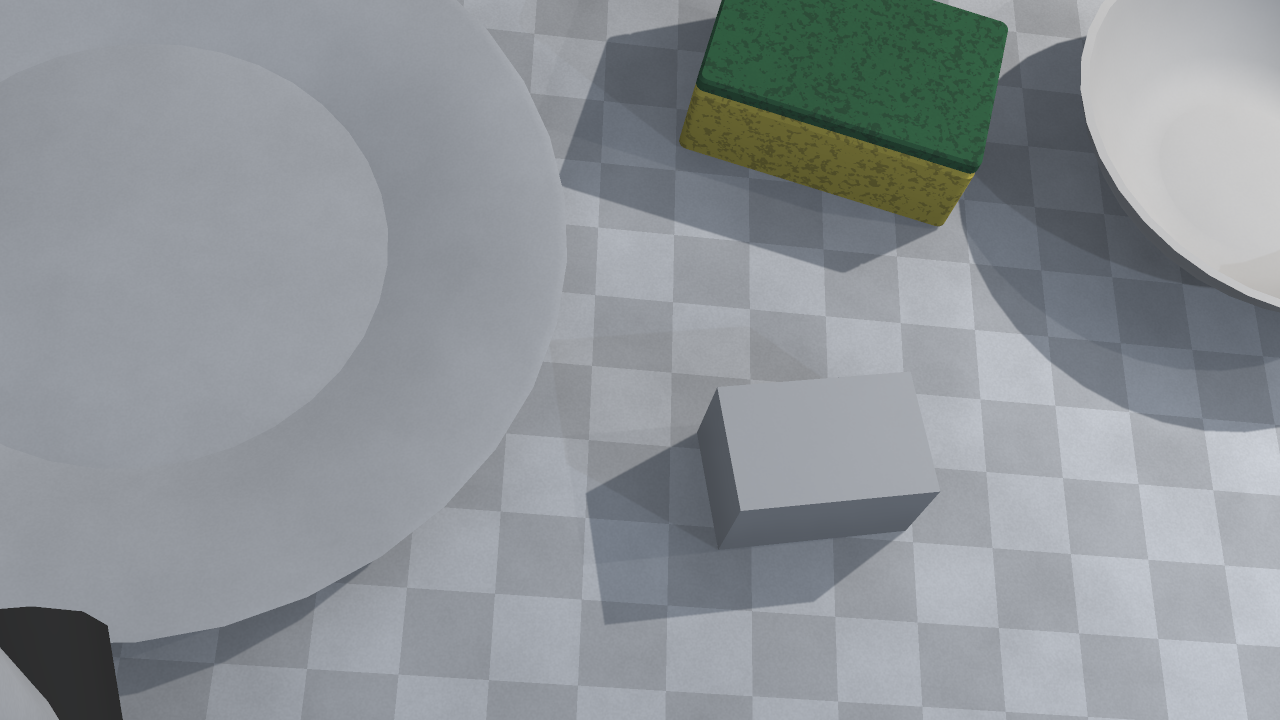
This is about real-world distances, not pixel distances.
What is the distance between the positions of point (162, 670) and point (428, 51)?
0.686ft

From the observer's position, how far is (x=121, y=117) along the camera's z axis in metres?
0.47

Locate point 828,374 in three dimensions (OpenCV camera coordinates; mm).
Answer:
(59, 5, 475)

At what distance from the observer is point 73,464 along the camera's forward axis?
424mm

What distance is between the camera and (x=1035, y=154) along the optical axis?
0.53m

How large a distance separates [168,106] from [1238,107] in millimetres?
367

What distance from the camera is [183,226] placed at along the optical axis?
46.1 cm

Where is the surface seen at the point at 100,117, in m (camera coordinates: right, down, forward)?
(-0.168, -0.076, 0.474)

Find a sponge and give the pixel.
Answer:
(851,97)

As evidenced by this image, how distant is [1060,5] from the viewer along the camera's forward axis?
1.825 feet

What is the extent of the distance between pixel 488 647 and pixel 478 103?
0.567ft

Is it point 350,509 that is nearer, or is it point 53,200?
point 350,509

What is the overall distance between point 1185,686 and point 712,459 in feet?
0.51

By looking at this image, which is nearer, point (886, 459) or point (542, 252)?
point (886, 459)

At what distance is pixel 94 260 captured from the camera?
1.484ft

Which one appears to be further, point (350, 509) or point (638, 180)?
point (638, 180)

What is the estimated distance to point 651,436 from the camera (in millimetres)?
458

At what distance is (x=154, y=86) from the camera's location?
481 millimetres
